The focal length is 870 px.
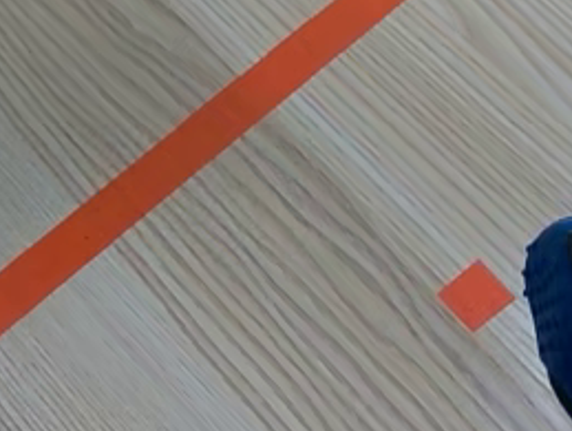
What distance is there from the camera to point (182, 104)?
1.131 feet

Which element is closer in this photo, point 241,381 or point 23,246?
point 241,381

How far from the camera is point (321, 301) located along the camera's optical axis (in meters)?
0.313

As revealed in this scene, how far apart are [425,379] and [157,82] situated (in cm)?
15.6

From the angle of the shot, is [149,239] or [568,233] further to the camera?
[149,239]

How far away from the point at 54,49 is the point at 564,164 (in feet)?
0.685

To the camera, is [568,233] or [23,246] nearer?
[568,233]

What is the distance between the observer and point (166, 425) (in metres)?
0.304

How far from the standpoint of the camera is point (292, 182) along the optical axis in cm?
33.0

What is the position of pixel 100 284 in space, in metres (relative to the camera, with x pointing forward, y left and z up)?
(0.323, 0.068, -0.025)

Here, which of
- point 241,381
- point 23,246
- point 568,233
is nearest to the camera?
point 568,233

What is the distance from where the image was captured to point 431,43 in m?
0.344

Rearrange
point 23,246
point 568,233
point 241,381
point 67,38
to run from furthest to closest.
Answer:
point 67,38 > point 23,246 > point 241,381 > point 568,233

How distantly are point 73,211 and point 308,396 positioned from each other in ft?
0.375

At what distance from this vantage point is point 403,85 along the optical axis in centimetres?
33.9

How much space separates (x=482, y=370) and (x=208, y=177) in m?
0.124

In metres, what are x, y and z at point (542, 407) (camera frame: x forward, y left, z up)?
(0.293, -0.088, -0.066)

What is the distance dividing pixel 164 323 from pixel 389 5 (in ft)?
0.510

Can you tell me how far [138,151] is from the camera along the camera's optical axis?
340mm

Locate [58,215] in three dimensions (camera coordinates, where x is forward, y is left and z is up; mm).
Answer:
(334, 87, 0)

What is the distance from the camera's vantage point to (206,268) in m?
0.322

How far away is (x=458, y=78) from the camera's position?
338 millimetres

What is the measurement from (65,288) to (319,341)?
97 millimetres
